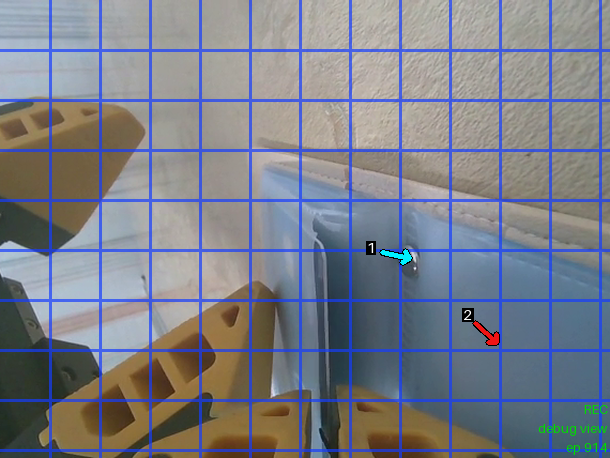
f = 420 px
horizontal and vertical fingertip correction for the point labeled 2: 1.2 inches to the right, 1.0 inches up.
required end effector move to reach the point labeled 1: 0.7 inches to the right, 1.3 inches up, 0.4 inches forward.
